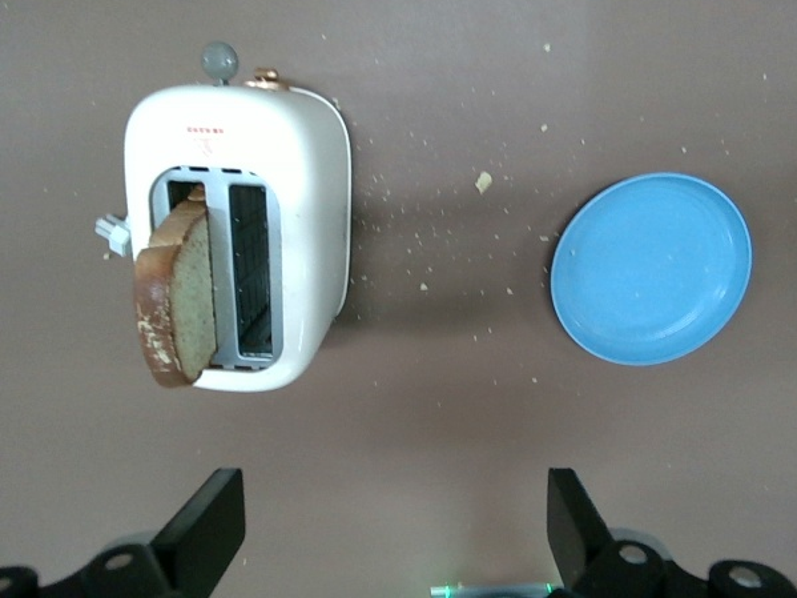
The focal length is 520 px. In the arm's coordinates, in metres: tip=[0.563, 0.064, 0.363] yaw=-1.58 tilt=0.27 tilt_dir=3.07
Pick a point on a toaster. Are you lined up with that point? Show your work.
Toaster: at (264, 144)
Where the gripper would land: (424, 216)
Gap right in the picture ≈ -0.099 m
Gap up in the picture ≈ 0.085 m
Picture right, in the arm's axes = (cos(yaw), sin(yaw)) = (cos(-1.58), sin(-1.58)) = (-0.009, -1.000)
Picture up, in the arm's axes = (-sin(yaw), cos(yaw)) = (1.000, -0.009)
Move = gap right · picture right + gap up · picture up = -0.099 · (-0.009, -1.000) + 0.085 · (1.000, -0.009) = (0.086, 0.098) m
New position = tip + move = (0.563, 0.064) + (0.086, 0.098) = (0.649, 0.162) m
Length of the move = √(0.086² + 0.098²) = 0.130 m
Lined up (within 0.02 m)? 0.130 ≥ 0.02, so no
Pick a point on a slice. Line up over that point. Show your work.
Slice: at (173, 284)
Where the gripper would land: (424, 216)
Gap right in the picture ≈ -0.141 m
Gap up in the picture ≈ 0.013 m, after correcting for the viewing angle (in raw pixels, the point is below the landing spot)
Picture right, in the arm's axes = (cos(yaw), sin(yaw)) = (cos(-1.58), sin(-1.58)) = (-0.009, -1.000)
Picture up, in the arm's axes = (-sin(yaw), cos(yaw)) = (1.000, -0.009)
Move = gap right · picture right + gap up · picture up = -0.141 · (-0.009, -1.000) + 0.013 · (1.000, -0.009) = (0.014, 0.141) m
New position = tip + move = (0.563, 0.064) + (0.014, 0.141) = (0.577, 0.205) m
Length of the move = √(0.014² + 0.141²) = 0.142 m
Lined up before the move (within 0.02 m)? 0.142 ≥ 0.02, so no
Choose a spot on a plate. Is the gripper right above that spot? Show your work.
Plate: at (652, 261)
Where the gripper would land: (424, 216)
Gap right in the picture ≈ 0.229 m
Gap up in the picture ≈ -0.048 m
Picture right, in the arm's axes = (cos(yaw), sin(yaw)) = (cos(-1.58), sin(-1.58)) = (-0.009, -1.000)
Picture up, in the arm's axes = (-sin(yaw), cos(yaw)) = (1.000, -0.009)
Move = gap right · picture right + gap up · picture up = 0.229 · (-0.009, -1.000) + (-0.048) · (1.000, -0.009) = (-0.050, -0.229) m
New position = tip + move = (0.563, 0.064) + (-0.050, -0.229) = (0.513, -0.165) m
Length of the move = √((-0.050)² + (-0.229)²) = 0.234 m
Lined up (within 0.02 m)? 0.234 ≥ 0.02, so no
